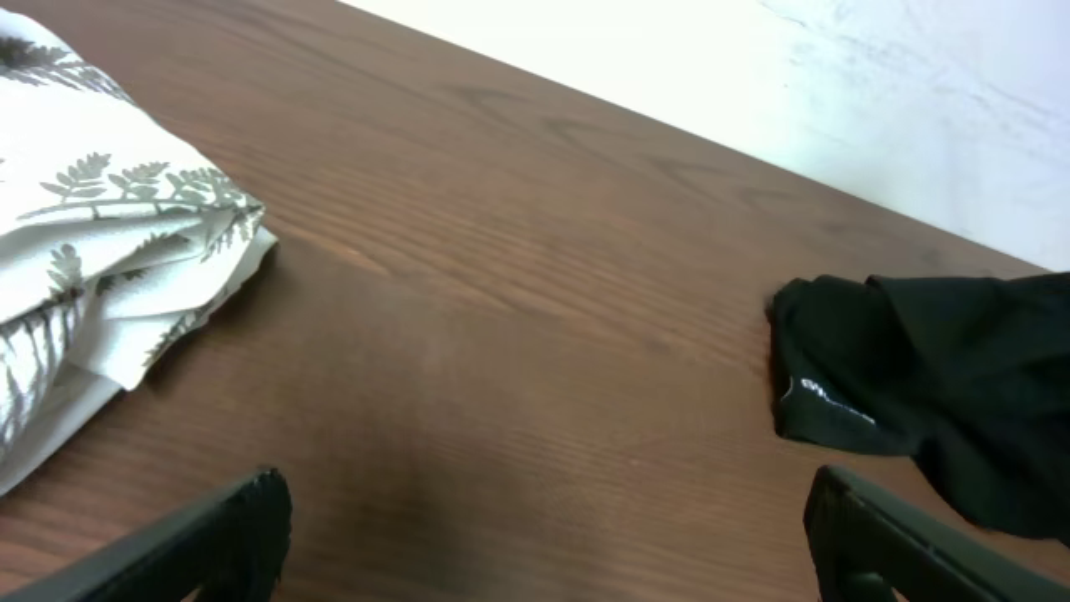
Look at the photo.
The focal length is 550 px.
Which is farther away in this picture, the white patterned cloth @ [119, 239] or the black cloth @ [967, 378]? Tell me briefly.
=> The black cloth, I'd say.
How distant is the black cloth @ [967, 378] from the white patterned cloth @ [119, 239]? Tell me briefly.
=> roughly 430 mm
